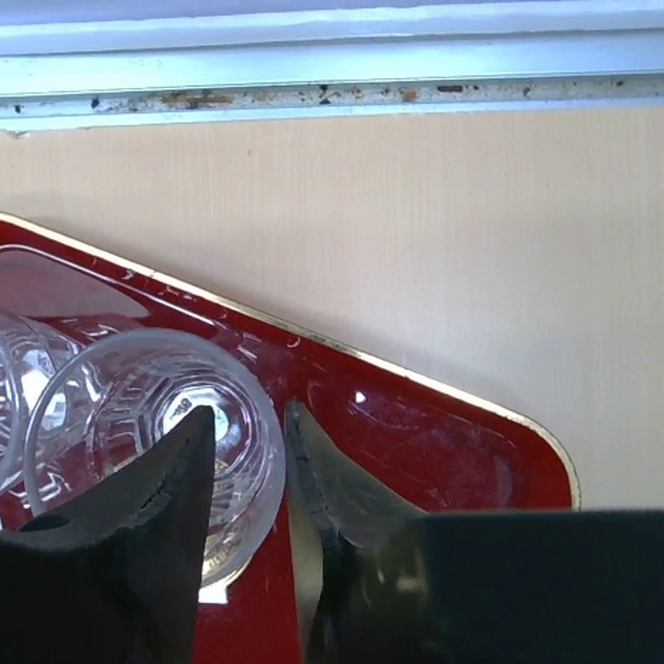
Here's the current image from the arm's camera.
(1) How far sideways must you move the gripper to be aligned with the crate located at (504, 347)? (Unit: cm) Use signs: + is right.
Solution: not visible
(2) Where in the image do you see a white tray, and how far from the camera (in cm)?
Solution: not visible
